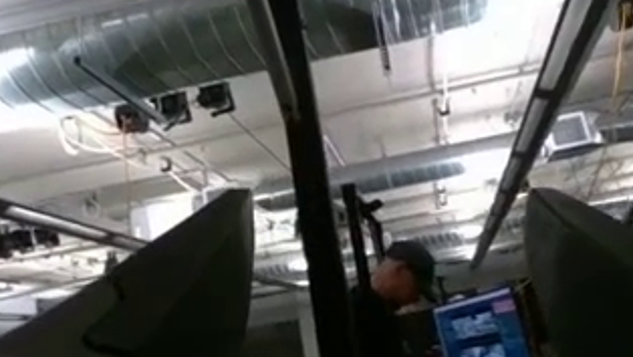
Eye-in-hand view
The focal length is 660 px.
For this image, determine the depth of point (11, 301).
about 21.8 ft
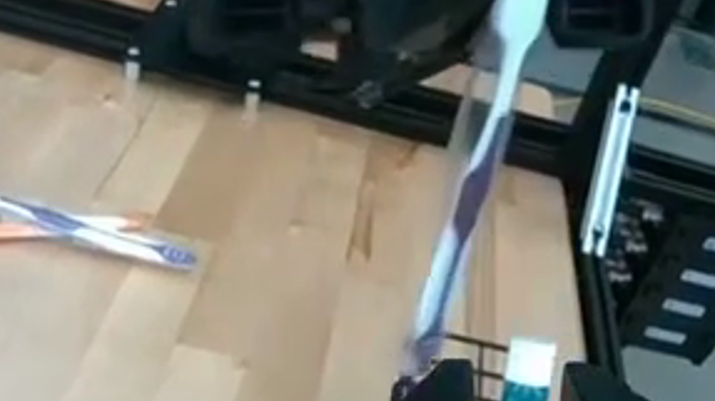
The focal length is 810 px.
For this image, determine the depth of point (392, 265).
about 2.1 ft
